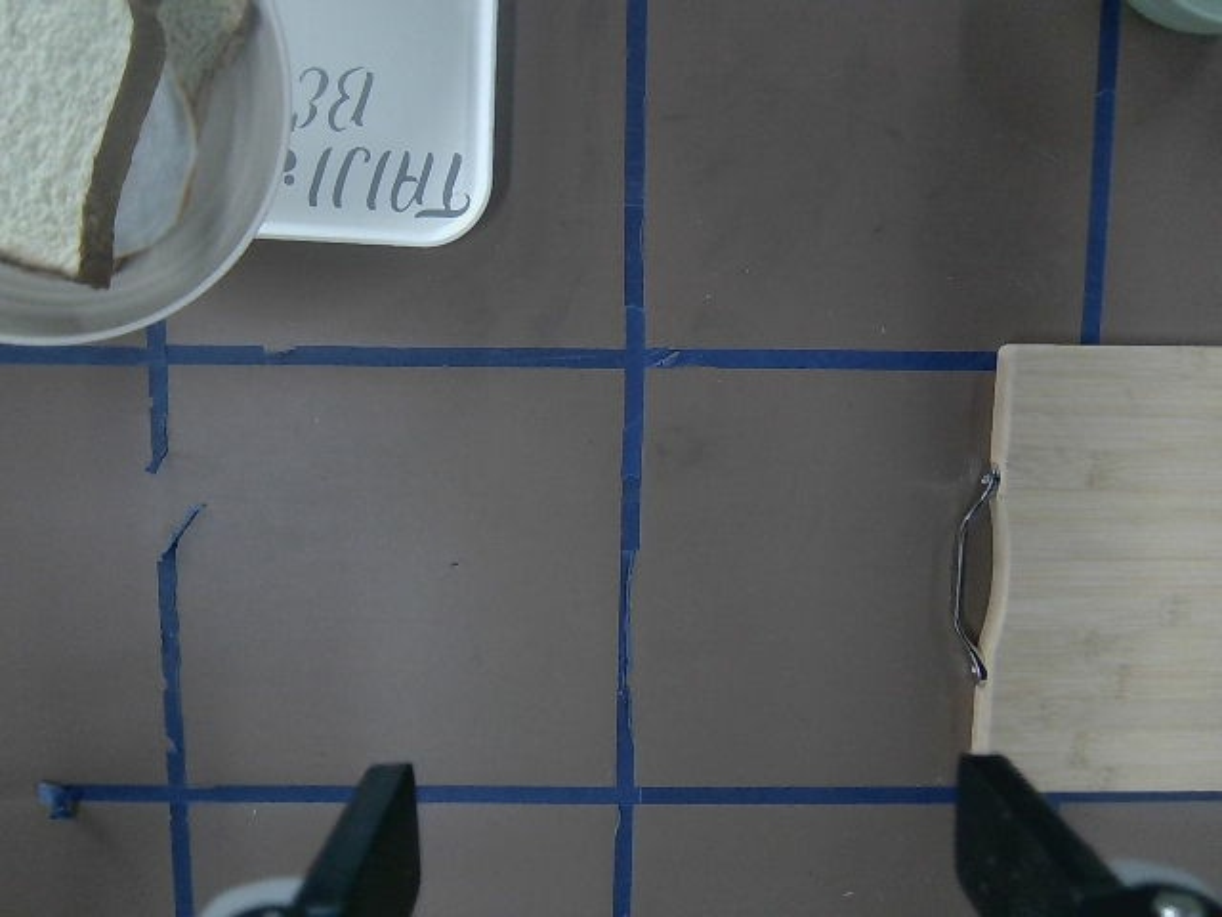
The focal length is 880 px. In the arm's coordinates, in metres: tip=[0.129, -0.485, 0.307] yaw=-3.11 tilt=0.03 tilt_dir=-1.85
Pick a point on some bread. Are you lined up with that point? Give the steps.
Bread: at (83, 62)
Going straight down, the gripper lands at: (634, 531)
Gap right in the picture ≈ -0.174 m
Gap up in the picture ≈ 0.179 m
Picture right, in the arm's axes = (cos(yaw), sin(yaw)) = (cos(-3.11), sin(-3.11)) = (-1.000, -0.032)
Picture up, in the arm's axes = (-sin(yaw), cos(yaw)) = (0.032, -1.000)
Move = gap right * picture right + gap up * picture up = -0.174 * (-1.000, -0.032) + 0.179 * (0.032, -1.000) = (0.180, -0.173) m
Target = tip + move = (0.129, -0.485) + (0.180, -0.173) = (0.309, -0.658) m
Distance to move = sqrt(0.180^2 + (-0.173)^2) = 0.250 m
Lined up (within 0.02 m)? 0.250 >= 0.02, so no
